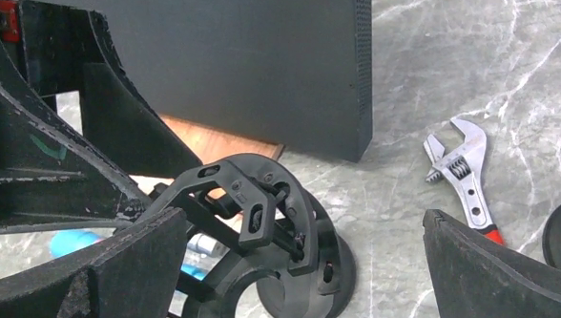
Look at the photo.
Say the depth of the spot at pixel column 134, row 194.
(A) 32 centimeters
(B) 19 centimeters
B
I need to know: is the spot at pixel column 558, row 205 nearer the camera than the spot at pixel column 62, row 310 is?
(A) No
(B) Yes
A
Compared with the spot at pixel column 4, row 86, is the spot at pixel column 249, row 201 farther from the camera?
(A) No
(B) Yes
A
How far is the spot at pixel column 319, row 307 from me, looking through this camera?
(A) 31 centimeters
(B) 15 centimeters
B
